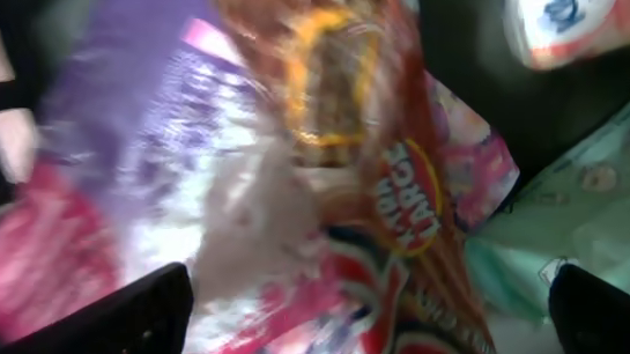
**Question:** Up or down relative to the camera picture to get the arm pointing at the packets at (170, 153)?
[1] down
[2] up
**Answer:** 2

**Question:** After going 2.6 centimetres forward, am I still short of the packets at (170, 153)?
[1] No
[2] Yes
**Answer:** 1

**Question:** How should the jaws travel relative to themselves to get to the red snack bag at (390, 222) (cm)?
**Answer:** right: 0.6 centimetres; up: 1.6 centimetres; forward: 0.5 centimetres

